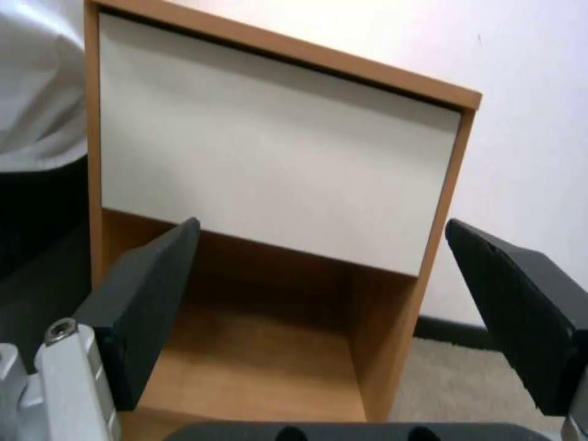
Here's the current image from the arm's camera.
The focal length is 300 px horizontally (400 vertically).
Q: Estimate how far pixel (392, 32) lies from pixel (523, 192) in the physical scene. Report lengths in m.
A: About 0.410 meters.
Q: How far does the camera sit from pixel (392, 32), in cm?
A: About 58.1 centimeters.
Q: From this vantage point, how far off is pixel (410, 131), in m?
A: About 0.302 meters.
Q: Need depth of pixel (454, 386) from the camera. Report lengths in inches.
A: About 25.4 inches.
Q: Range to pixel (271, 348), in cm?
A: About 52.0 centimeters.
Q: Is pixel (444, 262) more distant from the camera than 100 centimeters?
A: No.
